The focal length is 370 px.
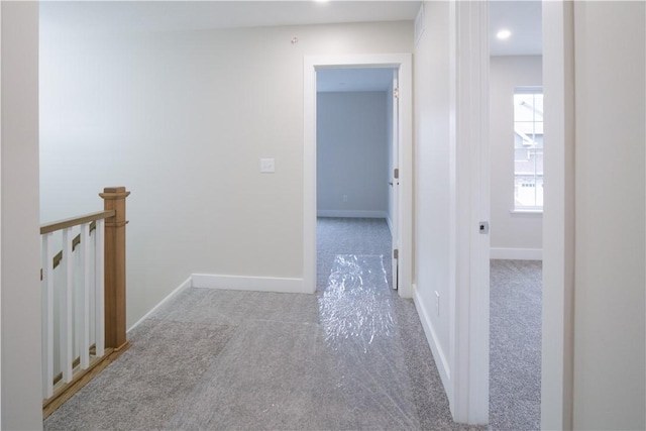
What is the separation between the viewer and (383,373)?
1.91 meters

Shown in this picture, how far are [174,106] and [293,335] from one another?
89.0 inches

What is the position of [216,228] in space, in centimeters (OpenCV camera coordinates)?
(-95, 12, 332)

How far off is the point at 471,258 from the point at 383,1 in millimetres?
2104

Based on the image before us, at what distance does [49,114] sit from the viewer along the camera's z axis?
137 inches

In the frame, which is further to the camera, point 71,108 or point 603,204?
point 71,108

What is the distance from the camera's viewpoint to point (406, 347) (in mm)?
2203

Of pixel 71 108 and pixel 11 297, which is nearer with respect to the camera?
pixel 11 297

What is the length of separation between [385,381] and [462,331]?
21.1 inches

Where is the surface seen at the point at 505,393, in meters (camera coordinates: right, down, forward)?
(0.86, 0.84, 1.76)

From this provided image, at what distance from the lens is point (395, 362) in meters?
2.03

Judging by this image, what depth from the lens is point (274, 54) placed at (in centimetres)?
317

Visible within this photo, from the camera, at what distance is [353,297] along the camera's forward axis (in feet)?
10.2

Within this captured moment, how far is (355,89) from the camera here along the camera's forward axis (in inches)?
293

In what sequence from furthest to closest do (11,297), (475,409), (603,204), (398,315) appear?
(398,315) → (475,409) → (11,297) → (603,204)

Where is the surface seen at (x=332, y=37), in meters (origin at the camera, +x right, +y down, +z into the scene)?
(0.08, -1.49, 3.11)

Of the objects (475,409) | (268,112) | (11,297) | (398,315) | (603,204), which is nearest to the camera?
(603,204)

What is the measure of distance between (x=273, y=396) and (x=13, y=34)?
165cm

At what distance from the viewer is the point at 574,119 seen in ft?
2.29

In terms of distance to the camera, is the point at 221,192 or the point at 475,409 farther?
the point at 221,192

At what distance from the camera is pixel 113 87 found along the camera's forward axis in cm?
336

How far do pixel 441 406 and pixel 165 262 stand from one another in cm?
266

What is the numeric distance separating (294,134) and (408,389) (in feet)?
7.11
